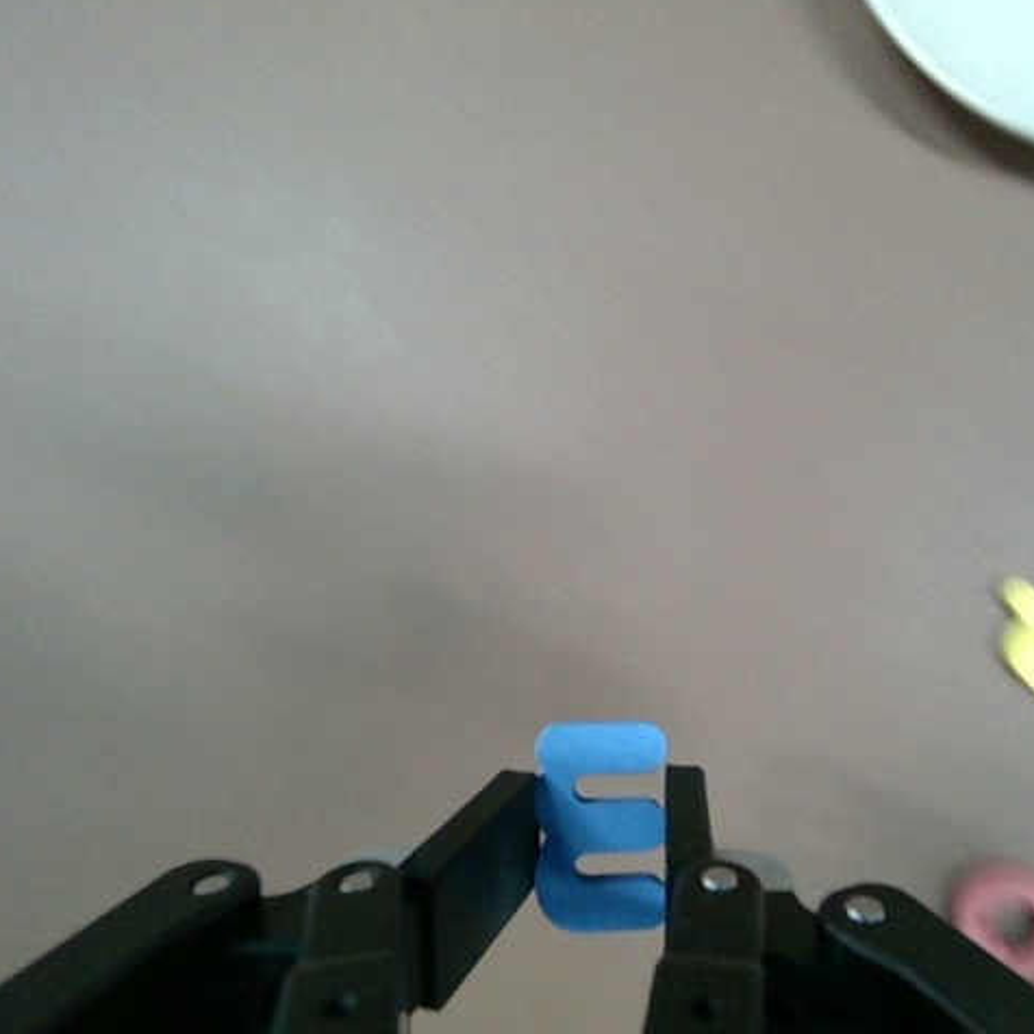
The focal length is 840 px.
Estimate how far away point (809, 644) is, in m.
0.271
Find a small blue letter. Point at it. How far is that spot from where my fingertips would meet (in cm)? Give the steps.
Where the fingertips would meet: at (592, 840), depth ≈ 16.4 cm
Small blue letter: at (600, 826), depth ≈ 15.3 cm
Ahead = object depth - fingertip depth = 15.3 - 16.4 = -1.1 cm
Right of the fingertips ≈ 0.2 cm
Down from the fingertips ≈ -0.7 cm
Total distance = √(ahead² + right² + down²) = √((-1.1)² + 0.2² + (-0.7)²) = 1.3 cm
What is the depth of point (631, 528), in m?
0.279
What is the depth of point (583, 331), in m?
0.282
